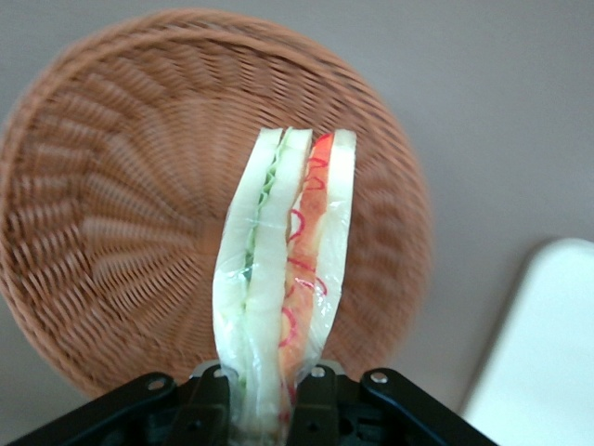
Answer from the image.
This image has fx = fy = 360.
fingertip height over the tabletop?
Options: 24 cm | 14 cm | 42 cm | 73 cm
14 cm
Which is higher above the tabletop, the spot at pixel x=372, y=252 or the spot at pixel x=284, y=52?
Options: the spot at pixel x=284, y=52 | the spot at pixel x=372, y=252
the spot at pixel x=284, y=52
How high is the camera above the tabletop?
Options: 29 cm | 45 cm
29 cm
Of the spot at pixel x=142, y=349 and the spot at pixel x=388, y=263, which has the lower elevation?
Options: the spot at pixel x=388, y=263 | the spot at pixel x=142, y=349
the spot at pixel x=142, y=349
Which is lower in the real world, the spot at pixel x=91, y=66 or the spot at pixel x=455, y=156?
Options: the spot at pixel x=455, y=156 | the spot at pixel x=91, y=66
the spot at pixel x=455, y=156
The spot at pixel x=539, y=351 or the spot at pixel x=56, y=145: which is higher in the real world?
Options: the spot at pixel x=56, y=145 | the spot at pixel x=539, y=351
the spot at pixel x=56, y=145
